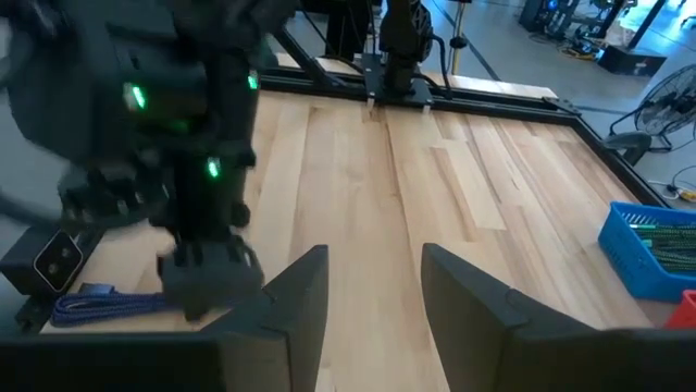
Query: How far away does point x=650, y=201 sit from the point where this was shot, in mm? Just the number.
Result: 530
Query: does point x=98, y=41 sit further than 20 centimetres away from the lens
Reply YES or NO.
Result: NO
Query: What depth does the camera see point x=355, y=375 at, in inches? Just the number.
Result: 11.7
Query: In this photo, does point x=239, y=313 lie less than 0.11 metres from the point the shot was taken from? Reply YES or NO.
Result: YES
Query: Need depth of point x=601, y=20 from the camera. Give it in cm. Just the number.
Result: 401.6
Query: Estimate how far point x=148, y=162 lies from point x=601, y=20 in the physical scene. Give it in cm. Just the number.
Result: 529.5
